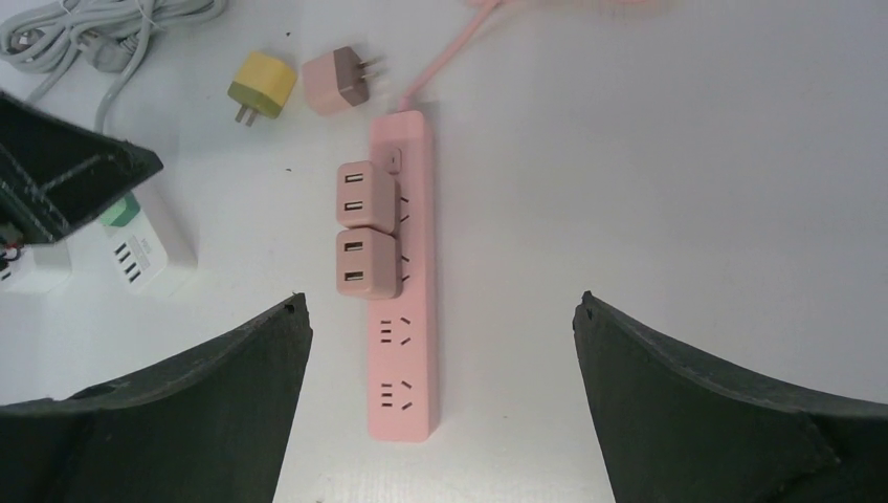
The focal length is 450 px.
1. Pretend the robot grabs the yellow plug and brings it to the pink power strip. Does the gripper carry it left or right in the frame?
right
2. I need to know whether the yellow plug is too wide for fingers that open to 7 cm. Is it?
no
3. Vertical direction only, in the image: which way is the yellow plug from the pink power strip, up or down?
up
